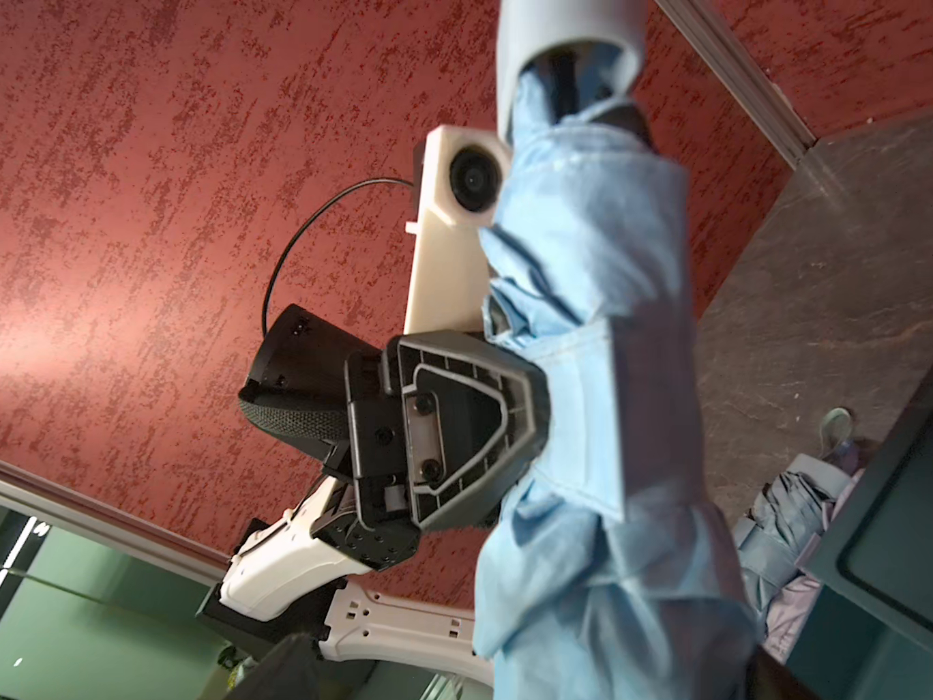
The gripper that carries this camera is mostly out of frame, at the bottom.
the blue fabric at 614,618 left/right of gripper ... Right
